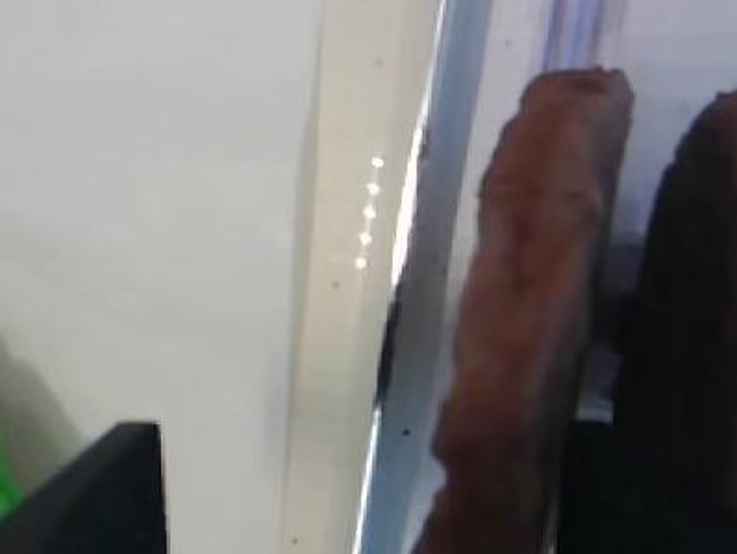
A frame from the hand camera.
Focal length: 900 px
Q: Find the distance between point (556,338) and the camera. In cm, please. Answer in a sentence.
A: From where the picture was taken, point (556,338) is about 10.6 cm away.
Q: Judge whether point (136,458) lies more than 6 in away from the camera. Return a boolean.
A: False
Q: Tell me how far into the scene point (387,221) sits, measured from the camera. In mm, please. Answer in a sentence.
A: Seen from the camera, point (387,221) lies at a depth of 196 mm.
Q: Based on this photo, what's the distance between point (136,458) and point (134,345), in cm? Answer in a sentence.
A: Measured point to point, point (136,458) and point (134,345) are 10.3 cm apart.
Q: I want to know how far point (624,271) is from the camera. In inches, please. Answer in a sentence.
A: Point (624,271) has a depth from the camera of 7.5 in.
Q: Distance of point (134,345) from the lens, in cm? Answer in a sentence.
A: Point (134,345) has a depth from the camera of 20.6 cm.
